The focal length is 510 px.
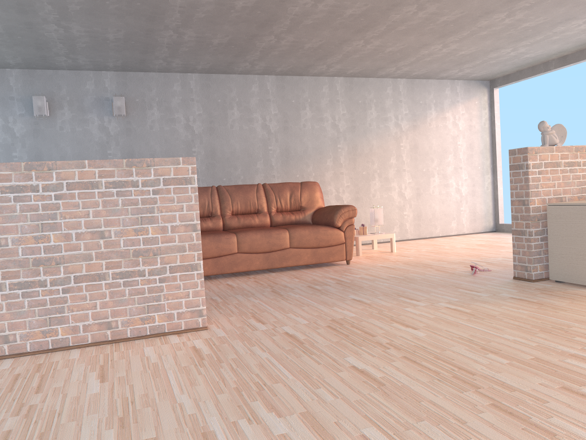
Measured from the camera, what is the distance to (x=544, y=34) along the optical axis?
586 centimetres

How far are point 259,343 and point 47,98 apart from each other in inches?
190

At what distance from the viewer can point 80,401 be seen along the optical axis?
81.7 inches

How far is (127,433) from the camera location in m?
1.76

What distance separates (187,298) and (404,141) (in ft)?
18.0

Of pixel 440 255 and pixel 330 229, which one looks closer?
pixel 330 229

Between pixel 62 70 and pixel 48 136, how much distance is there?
2.66 feet

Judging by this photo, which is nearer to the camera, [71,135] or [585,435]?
[585,435]

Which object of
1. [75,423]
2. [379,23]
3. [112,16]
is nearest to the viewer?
[75,423]

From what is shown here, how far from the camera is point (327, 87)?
24.0 feet

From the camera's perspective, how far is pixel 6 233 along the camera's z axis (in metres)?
2.74

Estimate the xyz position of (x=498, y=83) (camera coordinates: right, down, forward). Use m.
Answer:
(3.28, -2.17, 8.09)

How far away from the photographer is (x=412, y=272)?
480 centimetres

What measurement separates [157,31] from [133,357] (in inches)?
137

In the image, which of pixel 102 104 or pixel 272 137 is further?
pixel 272 137

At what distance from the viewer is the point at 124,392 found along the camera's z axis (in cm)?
215

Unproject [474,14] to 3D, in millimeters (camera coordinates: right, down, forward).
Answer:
(1799, -2031, 5025)

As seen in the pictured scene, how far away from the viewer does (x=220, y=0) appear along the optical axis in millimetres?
4296

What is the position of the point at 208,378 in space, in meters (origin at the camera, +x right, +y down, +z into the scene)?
(-0.37, 0.70, 2.25)

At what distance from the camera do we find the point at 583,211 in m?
3.63

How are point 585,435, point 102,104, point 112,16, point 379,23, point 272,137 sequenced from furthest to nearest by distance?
point 272,137
point 102,104
point 379,23
point 112,16
point 585,435

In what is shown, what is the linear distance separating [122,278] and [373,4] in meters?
3.31

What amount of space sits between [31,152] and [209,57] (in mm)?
2403
